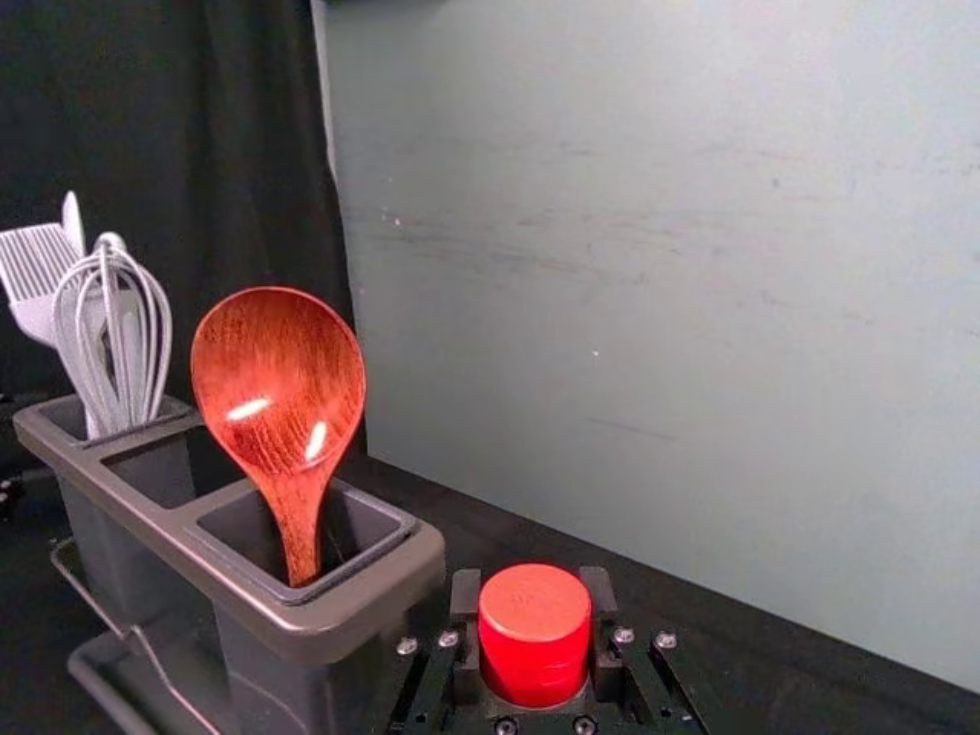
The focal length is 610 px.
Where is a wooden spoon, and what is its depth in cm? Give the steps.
Location: (277, 366)
Endpoints: (234, 457), (365, 388)
Size in the image = √((365 - 234)² + (457 - 388)²) = 148 px
Physical size ≈ 5.3 cm
Distance from the camera = focal length × physical size / size in the image = 610 × 5.3 / 148 = 21.8 cm
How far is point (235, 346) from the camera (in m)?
0.22
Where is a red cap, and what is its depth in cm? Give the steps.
Location: (536, 608)
Endpoints: (480, 635), (588, 635)
Size in the image = 588 - 480 = 108 px
Physical size ≈ 2.5 cm
Distance from the camera = focal length × physical size / size in the image = 610 × 2.5 / 108 = 14.1 cm
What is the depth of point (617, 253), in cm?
69.0
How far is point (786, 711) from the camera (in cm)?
31.6
